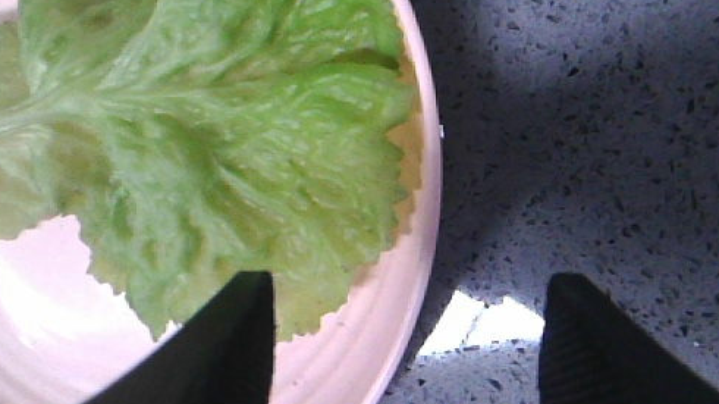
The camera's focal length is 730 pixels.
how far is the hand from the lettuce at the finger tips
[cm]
The fingertips are 9.3 centimetres from the lettuce.
